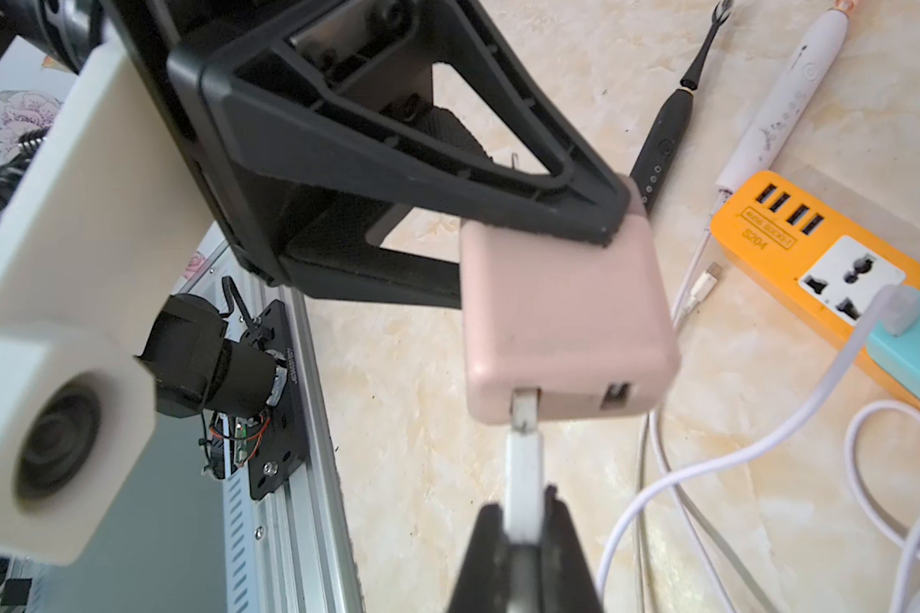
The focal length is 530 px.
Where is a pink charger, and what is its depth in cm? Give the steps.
Pixel: (565, 307)
Edges: (464, 334), (663, 288)
Apparent size = √((663 - 464)² + (334 - 288)²) = 204 px
Actual size ≈ 3.8 cm
Depth = focal length · actual size / apparent size = 530 · 3.8 / 204 = 9.9 cm
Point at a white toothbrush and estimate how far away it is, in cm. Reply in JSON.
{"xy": [781, 110], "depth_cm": 32.8}
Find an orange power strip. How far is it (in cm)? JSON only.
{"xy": [802, 248], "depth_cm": 27.9}
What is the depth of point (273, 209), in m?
0.128
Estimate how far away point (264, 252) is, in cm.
13.6
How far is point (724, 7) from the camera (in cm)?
39.1
